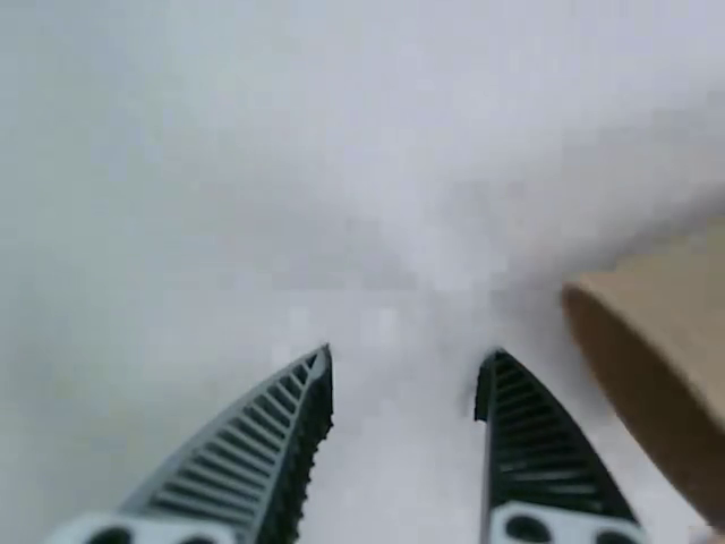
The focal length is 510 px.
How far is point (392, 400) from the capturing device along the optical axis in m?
0.150

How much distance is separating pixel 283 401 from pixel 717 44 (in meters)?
0.132

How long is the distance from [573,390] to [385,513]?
6.8cm

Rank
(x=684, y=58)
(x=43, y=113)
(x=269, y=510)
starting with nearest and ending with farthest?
(x=269, y=510)
(x=684, y=58)
(x=43, y=113)

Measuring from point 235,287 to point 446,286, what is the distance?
0.061 m

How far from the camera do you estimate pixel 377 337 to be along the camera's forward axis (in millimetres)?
147

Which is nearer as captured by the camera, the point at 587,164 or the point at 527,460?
the point at 527,460

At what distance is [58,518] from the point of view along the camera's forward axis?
0.172 m

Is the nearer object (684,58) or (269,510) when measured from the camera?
(269,510)

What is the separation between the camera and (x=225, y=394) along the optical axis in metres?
0.156

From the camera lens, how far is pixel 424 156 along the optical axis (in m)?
0.135

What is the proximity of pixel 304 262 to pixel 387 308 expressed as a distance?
0.089 feet

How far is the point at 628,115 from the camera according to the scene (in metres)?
0.128

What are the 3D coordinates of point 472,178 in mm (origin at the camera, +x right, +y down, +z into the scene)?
(29, -25, 135)

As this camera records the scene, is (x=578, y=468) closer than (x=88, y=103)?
Yes

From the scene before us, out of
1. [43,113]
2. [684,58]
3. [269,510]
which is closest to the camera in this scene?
[269,510]

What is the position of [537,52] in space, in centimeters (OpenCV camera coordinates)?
(4.3, -5.5, 12.7)

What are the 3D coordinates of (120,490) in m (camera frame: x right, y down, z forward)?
(-0.079, 0.071, 0.167)

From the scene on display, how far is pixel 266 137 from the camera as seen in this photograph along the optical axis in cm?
13.9

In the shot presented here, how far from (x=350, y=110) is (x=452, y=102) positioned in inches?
1.05

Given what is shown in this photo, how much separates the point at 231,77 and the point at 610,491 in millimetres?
127

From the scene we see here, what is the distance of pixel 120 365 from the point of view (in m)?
0.158

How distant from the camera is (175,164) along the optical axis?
144mm
